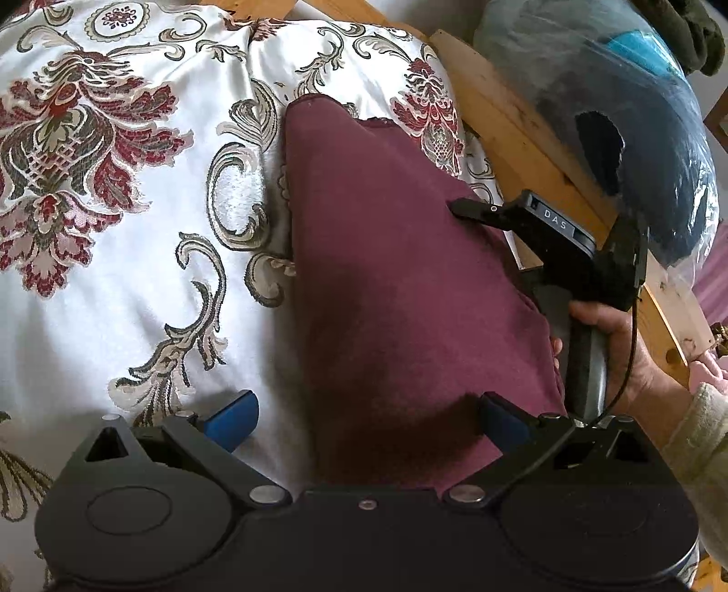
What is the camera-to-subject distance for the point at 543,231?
223 mm

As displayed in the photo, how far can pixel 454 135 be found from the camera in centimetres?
38.7

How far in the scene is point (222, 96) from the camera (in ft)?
0.605

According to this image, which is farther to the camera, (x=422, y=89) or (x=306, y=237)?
(x=422, y=89)

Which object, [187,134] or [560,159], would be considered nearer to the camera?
[187,134]

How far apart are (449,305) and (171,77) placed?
0.236m

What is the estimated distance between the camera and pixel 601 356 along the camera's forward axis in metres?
0.227

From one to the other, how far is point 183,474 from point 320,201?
6.10 inches

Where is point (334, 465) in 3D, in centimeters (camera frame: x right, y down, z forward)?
(-1.5, 6.8, 14.1)

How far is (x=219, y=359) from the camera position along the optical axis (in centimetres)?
15.1

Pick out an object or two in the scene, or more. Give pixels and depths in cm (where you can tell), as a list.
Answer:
- floral bedspread (114, 182): 12.9 cm
- maroon garment (410, 292): 17.6 cm
- clear plastic bag (637, 114)
- satin bedspread (114, 296): 12.4 cm

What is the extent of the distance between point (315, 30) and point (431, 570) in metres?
0.431

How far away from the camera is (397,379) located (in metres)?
0.148

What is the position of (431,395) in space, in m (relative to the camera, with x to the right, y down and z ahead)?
(0.028, 0.036, 0.147)

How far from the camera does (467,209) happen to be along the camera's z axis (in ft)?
0.808

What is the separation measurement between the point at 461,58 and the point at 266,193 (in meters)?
0.490

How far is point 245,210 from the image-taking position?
192 mm
